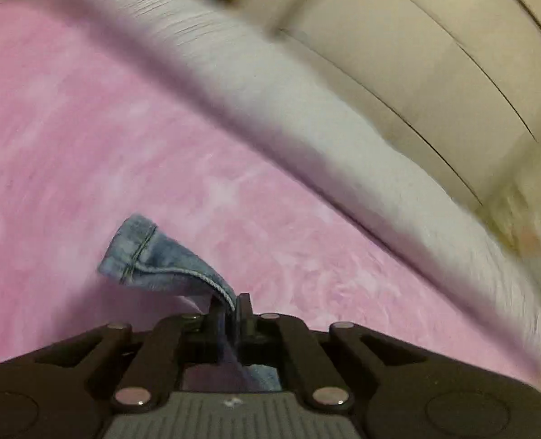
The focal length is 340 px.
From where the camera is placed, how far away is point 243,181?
508 millimetres

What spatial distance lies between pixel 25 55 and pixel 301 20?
62.71 inches

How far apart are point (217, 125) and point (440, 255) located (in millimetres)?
551

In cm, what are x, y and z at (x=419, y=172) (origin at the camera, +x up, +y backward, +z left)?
(12.7, -87.3, -41.1)

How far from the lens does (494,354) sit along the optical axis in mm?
714

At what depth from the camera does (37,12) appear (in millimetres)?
496

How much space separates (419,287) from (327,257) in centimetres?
29.5

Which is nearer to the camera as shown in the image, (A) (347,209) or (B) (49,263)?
(B) (49,263)

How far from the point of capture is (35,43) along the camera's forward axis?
1.376 ft

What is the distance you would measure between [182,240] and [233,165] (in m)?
0.219

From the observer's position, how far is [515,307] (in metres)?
0.796

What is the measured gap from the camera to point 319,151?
2.056ft

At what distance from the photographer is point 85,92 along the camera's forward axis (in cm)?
41.8

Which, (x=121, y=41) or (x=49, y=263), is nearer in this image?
(x=49, y=263)

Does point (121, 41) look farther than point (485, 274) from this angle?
No

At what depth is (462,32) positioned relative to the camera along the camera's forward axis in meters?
1.540

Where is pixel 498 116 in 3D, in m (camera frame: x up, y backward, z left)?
(0.630, -1.709, -1.432)

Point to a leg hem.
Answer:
(148,255)
